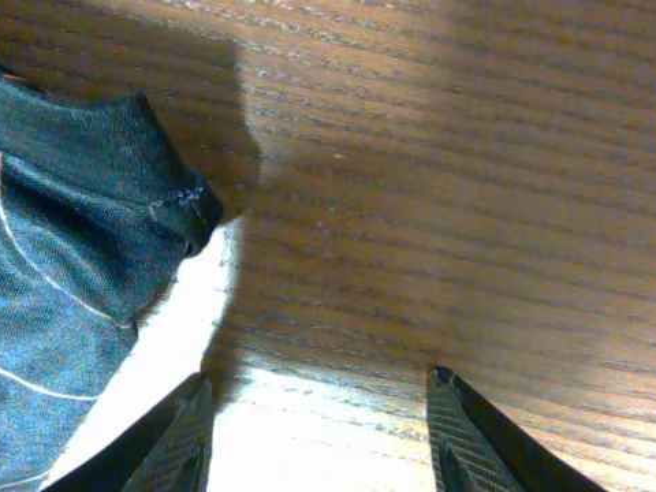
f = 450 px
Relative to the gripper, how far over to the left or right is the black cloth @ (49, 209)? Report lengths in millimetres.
Left by 49 millimetres.
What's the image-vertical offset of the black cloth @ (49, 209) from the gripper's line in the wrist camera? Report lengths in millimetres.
Up by 43 millimetres.
